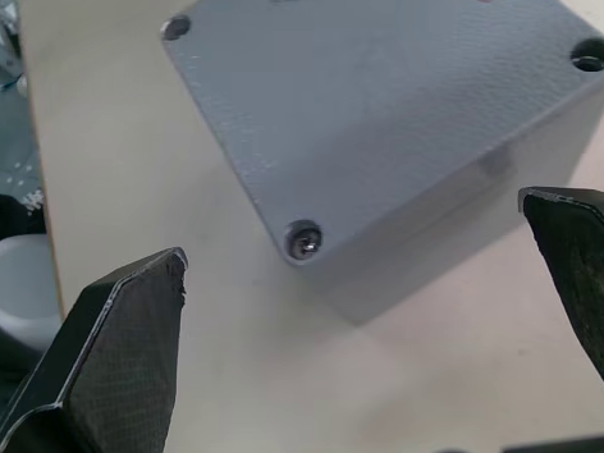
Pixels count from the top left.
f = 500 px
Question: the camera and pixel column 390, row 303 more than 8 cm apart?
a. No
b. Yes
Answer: b

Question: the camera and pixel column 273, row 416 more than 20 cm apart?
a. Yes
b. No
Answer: b

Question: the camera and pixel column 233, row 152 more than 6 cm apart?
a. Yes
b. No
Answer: a

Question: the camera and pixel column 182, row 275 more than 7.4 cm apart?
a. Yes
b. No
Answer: a

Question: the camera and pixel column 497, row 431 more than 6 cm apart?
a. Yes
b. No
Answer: a

